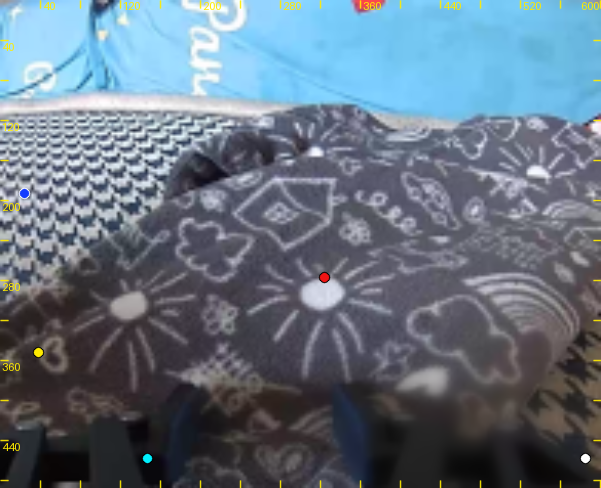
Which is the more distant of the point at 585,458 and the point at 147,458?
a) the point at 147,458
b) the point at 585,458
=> b
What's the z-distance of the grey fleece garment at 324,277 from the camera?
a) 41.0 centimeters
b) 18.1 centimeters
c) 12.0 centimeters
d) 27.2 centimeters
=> b
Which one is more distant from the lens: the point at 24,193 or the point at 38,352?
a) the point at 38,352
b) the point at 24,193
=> b
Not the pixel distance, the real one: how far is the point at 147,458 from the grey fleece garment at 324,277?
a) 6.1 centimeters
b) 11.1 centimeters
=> b
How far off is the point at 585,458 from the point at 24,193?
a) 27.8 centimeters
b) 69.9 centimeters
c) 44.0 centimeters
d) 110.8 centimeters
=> c
